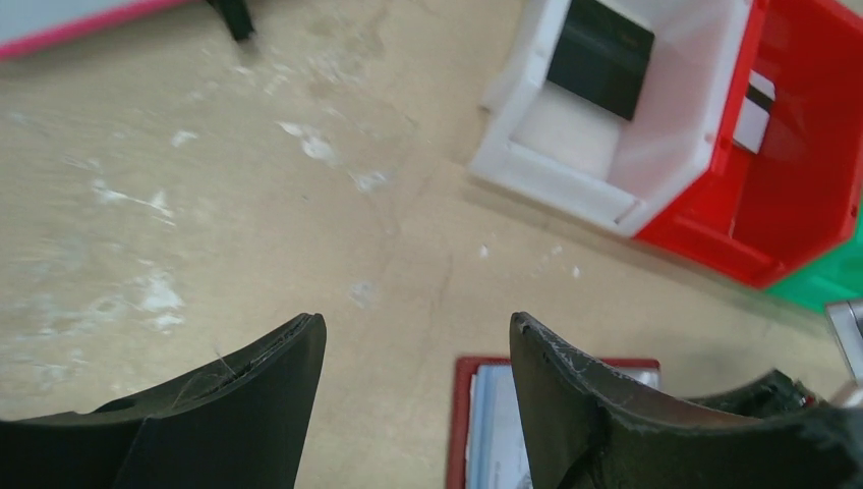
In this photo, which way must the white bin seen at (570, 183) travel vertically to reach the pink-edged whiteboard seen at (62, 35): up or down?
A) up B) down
A

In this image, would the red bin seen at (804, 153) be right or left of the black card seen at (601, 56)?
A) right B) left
A

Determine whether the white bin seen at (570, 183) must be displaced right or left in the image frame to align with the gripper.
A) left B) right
A

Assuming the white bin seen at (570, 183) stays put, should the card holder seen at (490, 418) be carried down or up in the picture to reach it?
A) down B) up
B

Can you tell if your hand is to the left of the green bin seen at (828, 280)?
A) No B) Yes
B

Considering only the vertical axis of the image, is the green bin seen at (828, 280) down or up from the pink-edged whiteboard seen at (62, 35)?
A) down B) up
A

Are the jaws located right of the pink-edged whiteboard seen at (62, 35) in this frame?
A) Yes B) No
A

